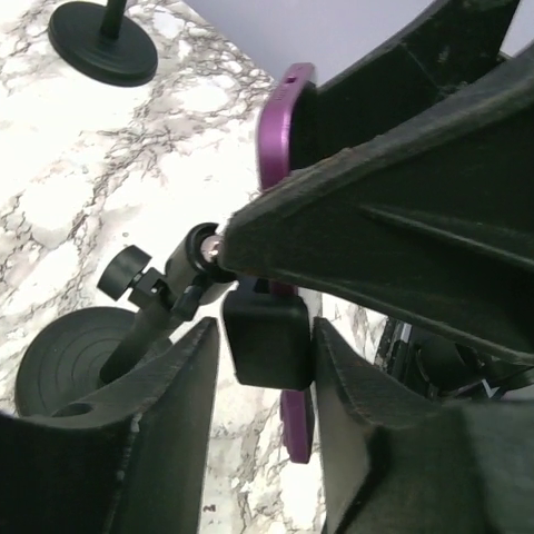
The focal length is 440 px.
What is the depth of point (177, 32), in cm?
56.5
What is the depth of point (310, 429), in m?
0.166
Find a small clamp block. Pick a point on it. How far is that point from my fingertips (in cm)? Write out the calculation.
Where the fingertips would meet: pixel (265, 327), depth ≈ 14.9 cm
Small clamp block: pixel (267, 362), depth ≈ 13.1 cm
Ahead = object depth - fingertip depth = 13.1 - 14.9 = -1.8 cm
Right of the fingertips ≈ 0.1 cm
Down from the fingertips ≈ 0.8 cm
Total distance = sqrt(ahead^2 + right^2 + down^2) = sqrt((-1.8)^2 + 0.1^2 + 0.8^2) = 2.0 cm
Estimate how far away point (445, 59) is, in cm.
15.1
